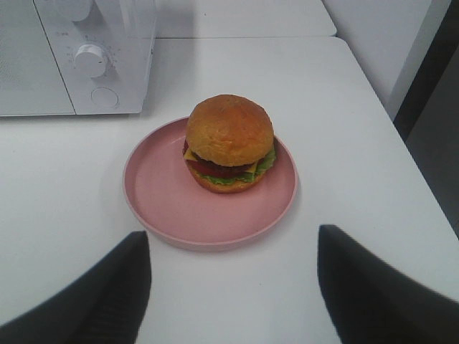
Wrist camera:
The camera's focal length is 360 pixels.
**The round button @ (x=104, y=97) width?**
3.5 cm.

**Tell me if the burger would slide into a 20 cm opening without touching the sides. Answer yes or no.**
Yes.

**which one closer to camera, the microwave or the round button @ (x=104, y=97)?**
The microwave.

